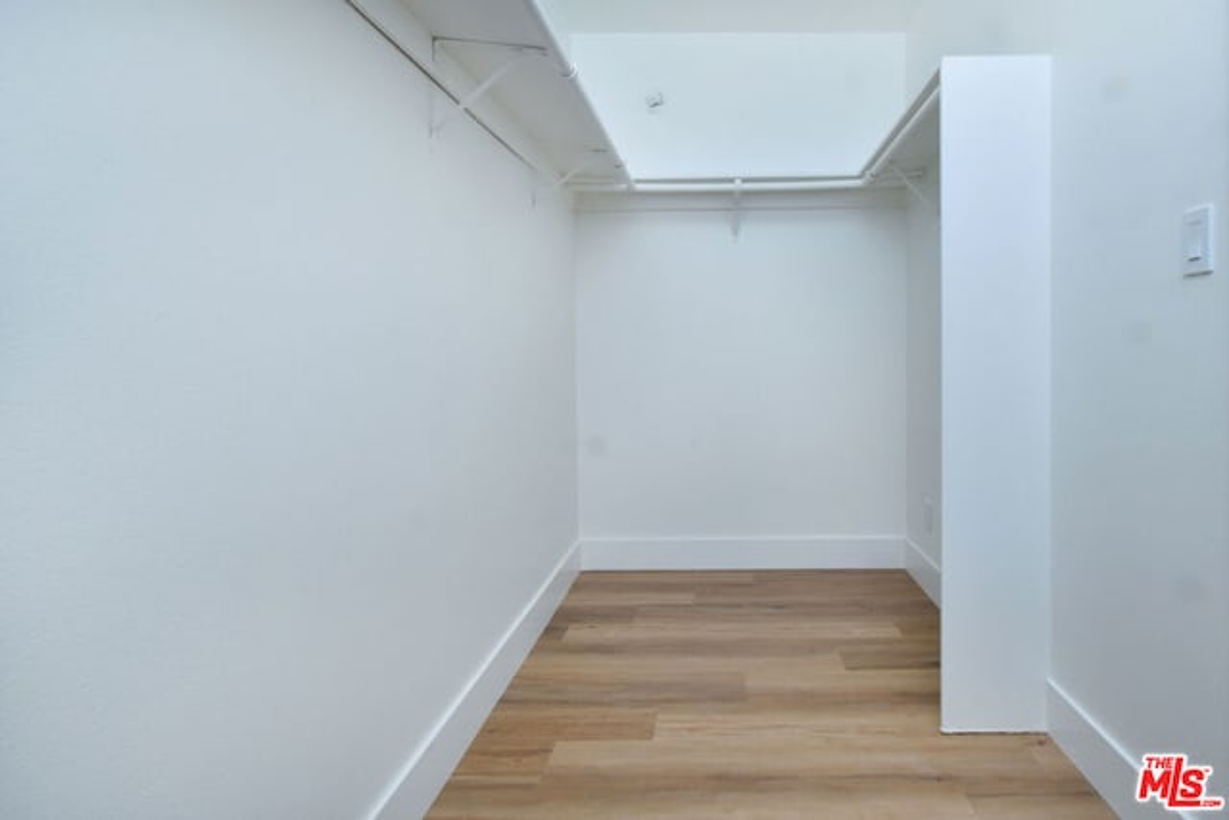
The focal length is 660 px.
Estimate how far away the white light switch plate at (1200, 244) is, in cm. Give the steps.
Endpoints: (1198, 205), (1197, 275)
Real size ~ 14.4 cm
Size in the image = sqrt((1198 - 1197)**2 + (275 - 205)**2) = 70 px
Distance from the camera = focal length * real size / size in the image = 660 * 14.4 / 70 = 135.8 cm
